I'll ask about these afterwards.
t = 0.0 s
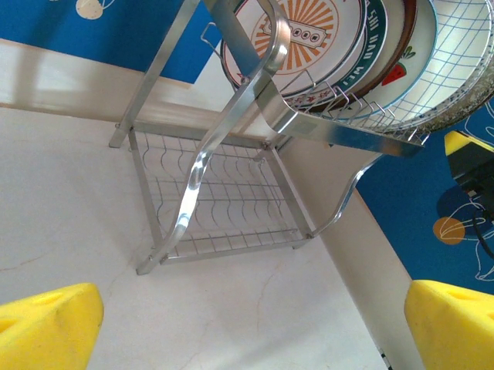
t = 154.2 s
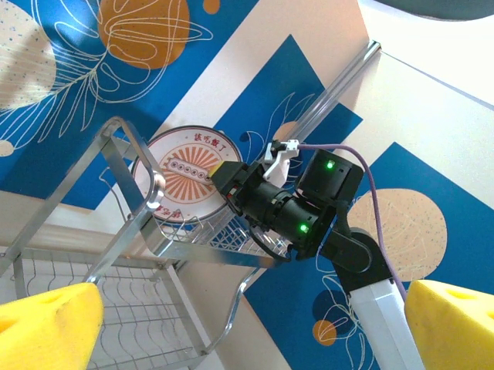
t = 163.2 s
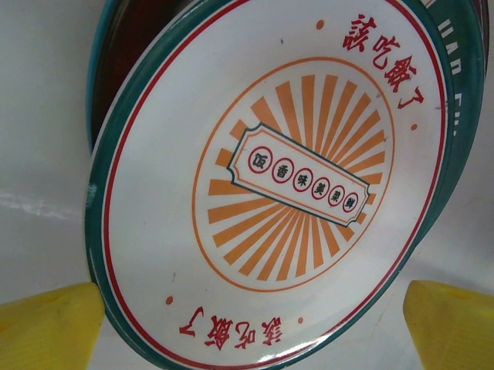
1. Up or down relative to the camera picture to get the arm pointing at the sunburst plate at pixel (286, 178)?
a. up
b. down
a
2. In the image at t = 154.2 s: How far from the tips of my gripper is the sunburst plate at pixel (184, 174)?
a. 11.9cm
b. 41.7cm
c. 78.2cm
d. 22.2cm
b
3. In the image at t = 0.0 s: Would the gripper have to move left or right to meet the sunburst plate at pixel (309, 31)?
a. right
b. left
a
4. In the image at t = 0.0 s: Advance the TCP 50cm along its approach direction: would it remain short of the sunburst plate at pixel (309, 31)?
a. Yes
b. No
b
